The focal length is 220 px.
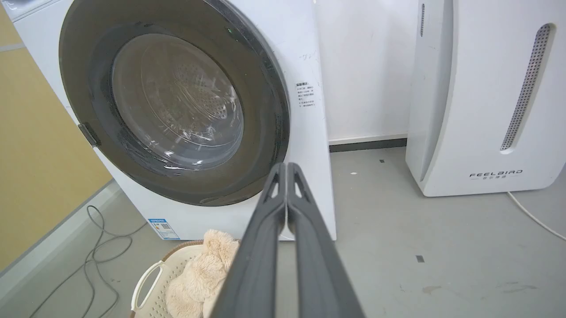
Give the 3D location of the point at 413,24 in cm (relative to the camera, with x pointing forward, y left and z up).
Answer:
(72.4, -44.9, 45.2)

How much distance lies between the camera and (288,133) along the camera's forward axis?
15.83 inches

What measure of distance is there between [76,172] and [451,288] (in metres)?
1.49

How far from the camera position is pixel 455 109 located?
525mm

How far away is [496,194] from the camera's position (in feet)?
2.20

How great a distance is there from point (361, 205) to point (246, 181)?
0.47 metres

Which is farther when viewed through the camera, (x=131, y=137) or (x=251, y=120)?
(x=131, y=137)

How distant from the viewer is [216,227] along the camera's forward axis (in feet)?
2.22

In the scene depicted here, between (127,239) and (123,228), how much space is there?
9.0cm

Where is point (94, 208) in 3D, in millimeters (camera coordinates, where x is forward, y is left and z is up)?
(1064, 946, -262)

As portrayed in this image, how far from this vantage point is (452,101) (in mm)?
517

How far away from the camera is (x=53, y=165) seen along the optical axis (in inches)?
35.71

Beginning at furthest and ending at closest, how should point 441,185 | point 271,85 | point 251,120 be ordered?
point 441,185
point 251,120
point 271,85

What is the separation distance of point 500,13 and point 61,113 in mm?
1528

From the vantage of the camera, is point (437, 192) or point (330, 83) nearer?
point (437, 192)

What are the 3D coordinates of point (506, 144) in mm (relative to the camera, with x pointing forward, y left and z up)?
(559, -604, 33)

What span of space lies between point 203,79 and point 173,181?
0.27 meters

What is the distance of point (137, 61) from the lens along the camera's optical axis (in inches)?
16.96

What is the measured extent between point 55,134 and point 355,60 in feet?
4.30

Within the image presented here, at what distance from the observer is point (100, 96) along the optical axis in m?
0.46

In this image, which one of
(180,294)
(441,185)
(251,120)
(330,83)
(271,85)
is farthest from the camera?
(330,83)

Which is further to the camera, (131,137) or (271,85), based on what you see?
(131,137)

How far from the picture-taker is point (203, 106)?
0.49 meters
